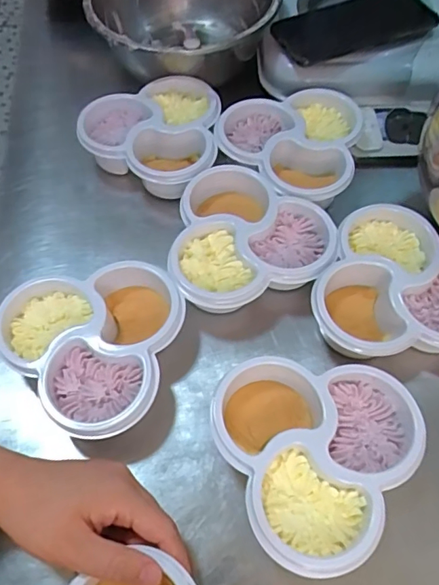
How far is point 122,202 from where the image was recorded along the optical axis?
492mm

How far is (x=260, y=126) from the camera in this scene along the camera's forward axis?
1.654 feet

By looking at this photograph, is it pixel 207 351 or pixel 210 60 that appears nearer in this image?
pixel 207 351

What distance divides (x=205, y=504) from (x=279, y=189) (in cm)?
27.1

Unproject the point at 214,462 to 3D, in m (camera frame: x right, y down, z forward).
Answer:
(-0.004, 0.126, 0.367)

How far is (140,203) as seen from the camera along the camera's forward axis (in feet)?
1.62

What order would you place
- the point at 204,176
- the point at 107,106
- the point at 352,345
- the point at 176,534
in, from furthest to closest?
the point at 107,106 → the point at 204,176 → the point at 352,345 → the point at 176,534

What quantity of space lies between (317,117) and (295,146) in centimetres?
5.7

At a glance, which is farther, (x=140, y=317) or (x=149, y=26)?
(x=149, y=26)

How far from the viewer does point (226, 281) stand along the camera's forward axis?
41.5 centimetres

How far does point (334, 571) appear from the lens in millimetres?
301

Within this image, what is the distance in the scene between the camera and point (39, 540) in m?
0.28

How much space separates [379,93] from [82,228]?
34.1cm

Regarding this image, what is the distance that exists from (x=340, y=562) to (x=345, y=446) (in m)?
0.07

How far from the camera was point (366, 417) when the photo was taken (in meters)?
0.36

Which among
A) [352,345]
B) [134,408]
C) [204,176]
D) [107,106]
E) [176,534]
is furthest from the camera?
[107,106]

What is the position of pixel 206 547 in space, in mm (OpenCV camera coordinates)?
(-9, 177, 341)

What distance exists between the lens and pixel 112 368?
37.4 centimetres

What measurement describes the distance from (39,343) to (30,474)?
111 mm

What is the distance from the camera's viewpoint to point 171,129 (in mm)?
489

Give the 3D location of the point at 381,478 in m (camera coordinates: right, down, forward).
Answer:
(0.105, 0.121, 0.323)

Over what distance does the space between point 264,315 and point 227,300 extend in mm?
62

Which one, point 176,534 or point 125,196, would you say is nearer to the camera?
point 176,534
